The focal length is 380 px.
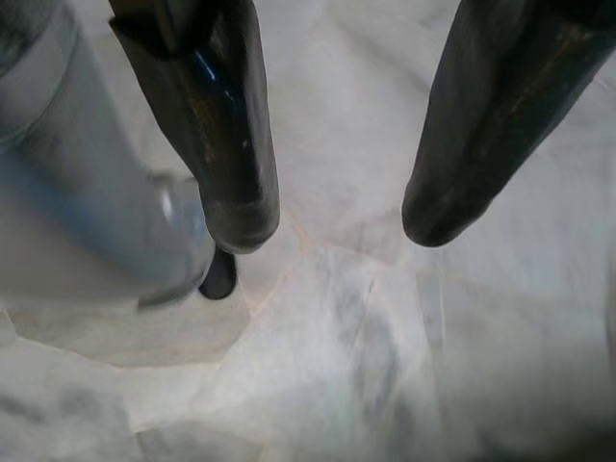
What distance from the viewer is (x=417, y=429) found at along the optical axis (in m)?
0.623

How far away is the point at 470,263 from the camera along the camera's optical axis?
674 mm

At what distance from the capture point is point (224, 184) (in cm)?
6.8

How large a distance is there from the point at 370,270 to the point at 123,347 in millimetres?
405

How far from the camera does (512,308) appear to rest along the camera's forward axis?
67.8 cm

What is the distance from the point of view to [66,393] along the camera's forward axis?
1.804ft

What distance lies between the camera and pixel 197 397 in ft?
1.893

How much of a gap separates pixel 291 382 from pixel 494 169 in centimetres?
59.1

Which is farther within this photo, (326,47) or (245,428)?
(326,47)

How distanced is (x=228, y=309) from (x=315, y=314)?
0.139 metres

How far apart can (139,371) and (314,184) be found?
1.316 ft

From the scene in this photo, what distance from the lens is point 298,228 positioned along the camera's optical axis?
2.078 feet

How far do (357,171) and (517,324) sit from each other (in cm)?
39.7

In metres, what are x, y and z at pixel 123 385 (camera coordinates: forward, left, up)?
(0.563, 0.280, -0.224)

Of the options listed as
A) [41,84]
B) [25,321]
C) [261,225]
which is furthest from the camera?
[25,321]

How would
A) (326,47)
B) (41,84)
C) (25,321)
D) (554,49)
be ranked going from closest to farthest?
(554,49), (41,84), (25,321), (326,47)

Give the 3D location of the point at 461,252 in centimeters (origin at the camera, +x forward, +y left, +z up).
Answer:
(67.3, -26.8, -3.0)

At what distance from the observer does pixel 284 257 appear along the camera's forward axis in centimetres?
62.4

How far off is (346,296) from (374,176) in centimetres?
21.4

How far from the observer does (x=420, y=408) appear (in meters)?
0.629

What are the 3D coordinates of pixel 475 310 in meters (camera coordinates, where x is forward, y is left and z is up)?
(0.665, -0.290, -0.131)

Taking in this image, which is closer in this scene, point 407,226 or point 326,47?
point 407,226

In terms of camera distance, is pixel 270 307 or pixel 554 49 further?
pixel 270 307
